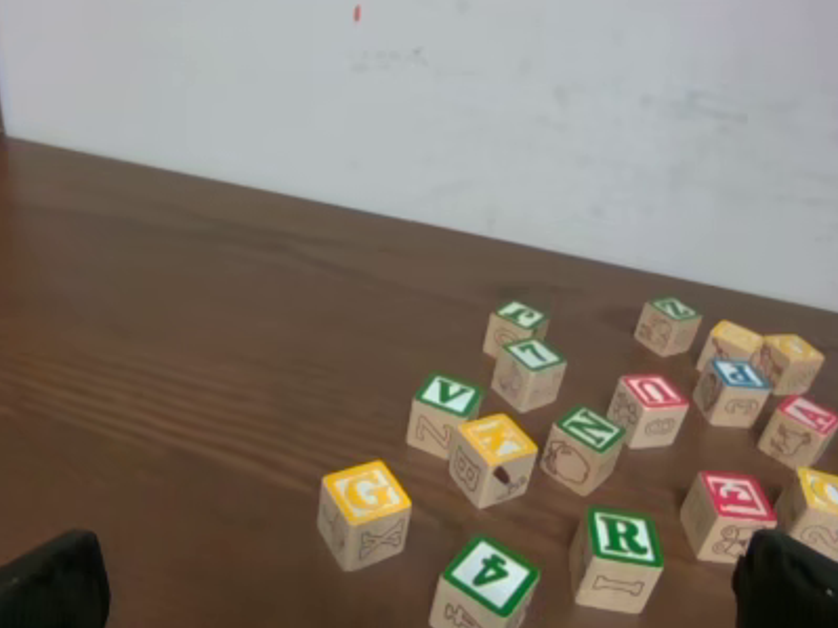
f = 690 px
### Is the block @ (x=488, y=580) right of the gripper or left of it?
right

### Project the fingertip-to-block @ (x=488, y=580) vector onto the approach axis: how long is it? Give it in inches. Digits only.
4.8

